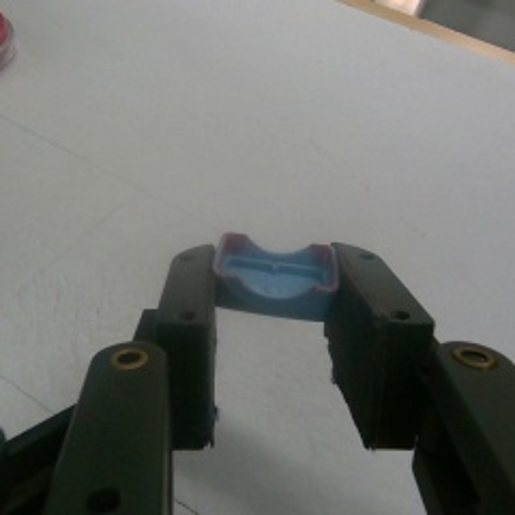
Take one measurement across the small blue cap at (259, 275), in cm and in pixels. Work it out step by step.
Physical size ≈ 2.3 cm
Opposite edges: (212, 269), (338, 285)
Size in the image = √((338 - 212)² + (285 - 269)²) = 127 px
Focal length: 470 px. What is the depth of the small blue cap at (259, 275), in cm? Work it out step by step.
Distance from the camera = focal length · physical size / size in the image = 470 · 2.3 / 127 = 8.5 cm
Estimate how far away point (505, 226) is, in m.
0.222
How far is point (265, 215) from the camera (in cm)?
19.9
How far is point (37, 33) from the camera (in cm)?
27.2
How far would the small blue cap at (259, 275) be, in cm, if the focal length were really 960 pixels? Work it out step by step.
Distance from the camera = focal length · physical size / size in the image = 960 · 2.3 / 127 = 17.4 cm
